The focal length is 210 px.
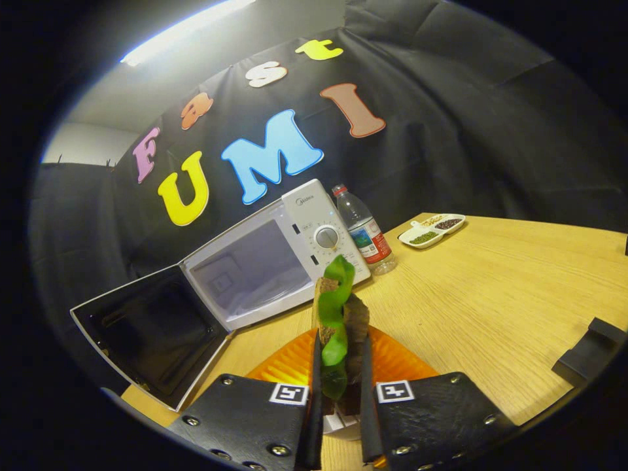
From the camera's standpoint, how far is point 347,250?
0.386 meters

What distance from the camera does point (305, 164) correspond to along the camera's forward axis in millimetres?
705

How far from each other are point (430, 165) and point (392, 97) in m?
0.361

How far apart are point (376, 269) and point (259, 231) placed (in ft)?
0.810

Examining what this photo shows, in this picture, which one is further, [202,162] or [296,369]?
[202,162]

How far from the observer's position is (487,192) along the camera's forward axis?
0.572 metres

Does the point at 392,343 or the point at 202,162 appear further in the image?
the point at 202,162

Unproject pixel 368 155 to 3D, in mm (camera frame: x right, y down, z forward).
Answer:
(182, -325, 686)

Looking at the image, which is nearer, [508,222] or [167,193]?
[508,222]

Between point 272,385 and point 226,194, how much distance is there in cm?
81.0

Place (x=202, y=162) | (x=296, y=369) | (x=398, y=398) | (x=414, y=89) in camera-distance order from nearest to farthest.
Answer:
(x=398, y=398), (x=296, y=369), (x=414, y=89), (x=202, y=162)

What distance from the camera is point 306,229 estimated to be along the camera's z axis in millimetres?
385

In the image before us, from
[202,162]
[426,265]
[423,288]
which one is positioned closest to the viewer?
[423,288]

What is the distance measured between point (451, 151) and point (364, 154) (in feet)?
1.072

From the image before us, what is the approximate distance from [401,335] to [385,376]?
0.539ft

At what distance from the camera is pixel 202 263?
1.434ft

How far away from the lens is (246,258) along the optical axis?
437 mm

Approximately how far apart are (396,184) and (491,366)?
69.6 centimetres

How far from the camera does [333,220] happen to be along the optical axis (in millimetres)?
380

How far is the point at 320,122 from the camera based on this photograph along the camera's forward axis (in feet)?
2.247

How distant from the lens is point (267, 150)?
71.8cm

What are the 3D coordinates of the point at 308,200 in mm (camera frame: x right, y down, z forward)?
(-11, -71, 378)

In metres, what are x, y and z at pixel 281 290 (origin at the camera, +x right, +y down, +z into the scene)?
(-0.072, 0.134, 0.448)
